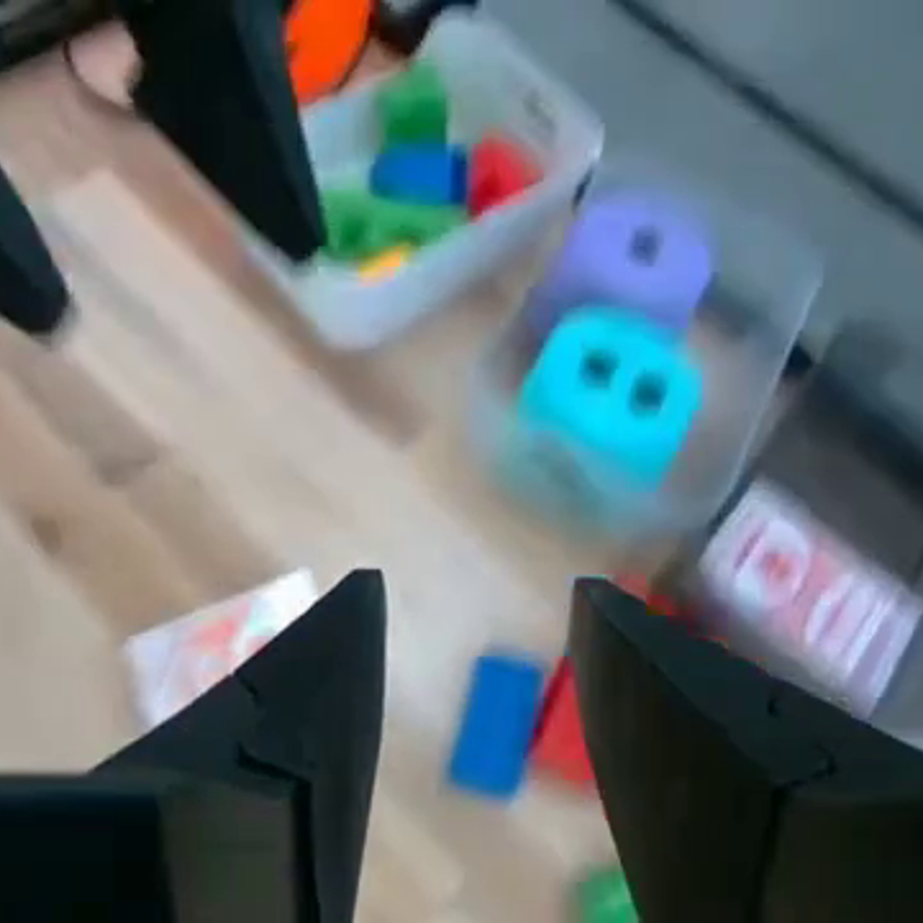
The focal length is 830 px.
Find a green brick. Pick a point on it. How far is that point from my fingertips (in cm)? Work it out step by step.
Where the fingertips would meet: pixel (480, 607), depth ≈ 10.9 cm
Green brick: pixel (414, 103), depth ≈ 50.4 cm
Ahead = object depth − fingertip depth = 50.4 − 10.9 = 39.5 cm
Right of the fingertips ≈ -0.2 cm
Down from the fingertips ≈ -23.8 cm
Distance = √(ahead² + right² + down²) = √(39.5² + (-0.2)² + (-23.8)²) = 46.1 cm
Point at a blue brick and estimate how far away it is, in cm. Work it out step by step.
Location: (506, 688)
Edge pixels: (480, 794), (514, 657)
Span in the image = √((514 − 480)² + (794 − 657)²) = 141 px
Actual span ≈ 6.6 cm
Distance = focal length × actual span / span in the image = 830 × 6.6 / 141 = 38.9 cm
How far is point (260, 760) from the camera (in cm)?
6.0
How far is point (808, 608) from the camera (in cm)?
41.6
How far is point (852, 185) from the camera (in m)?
1.896
